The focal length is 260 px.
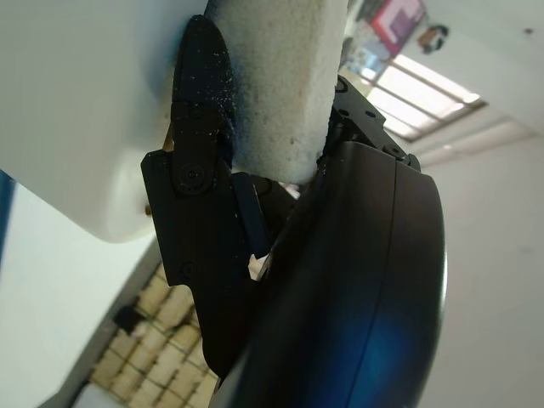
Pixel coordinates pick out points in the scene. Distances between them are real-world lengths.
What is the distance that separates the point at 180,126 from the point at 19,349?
1.616ft

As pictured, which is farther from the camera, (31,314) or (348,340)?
(31,314)

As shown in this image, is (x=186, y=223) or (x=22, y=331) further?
(x=22, y=331)

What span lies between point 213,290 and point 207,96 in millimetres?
59

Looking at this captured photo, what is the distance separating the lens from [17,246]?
0.869 ft

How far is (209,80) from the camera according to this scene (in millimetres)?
81

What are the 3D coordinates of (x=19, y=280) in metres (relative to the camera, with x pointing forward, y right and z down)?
(0.292, -0.287, 0.092)

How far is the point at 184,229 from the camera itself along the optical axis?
0.076m

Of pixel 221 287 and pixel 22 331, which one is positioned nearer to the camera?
pixel 221 287

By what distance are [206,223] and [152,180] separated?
2.1 centimetres

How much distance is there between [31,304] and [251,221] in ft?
1.377

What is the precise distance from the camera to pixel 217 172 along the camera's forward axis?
78mm

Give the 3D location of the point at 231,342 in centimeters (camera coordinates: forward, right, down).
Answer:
(7.2, -0.9, 4.0)

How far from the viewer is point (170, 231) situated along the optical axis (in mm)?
76

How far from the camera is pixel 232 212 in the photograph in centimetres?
7.7

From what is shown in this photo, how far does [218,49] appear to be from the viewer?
83mm

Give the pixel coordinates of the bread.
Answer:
(275, 82)

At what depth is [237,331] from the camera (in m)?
0.072
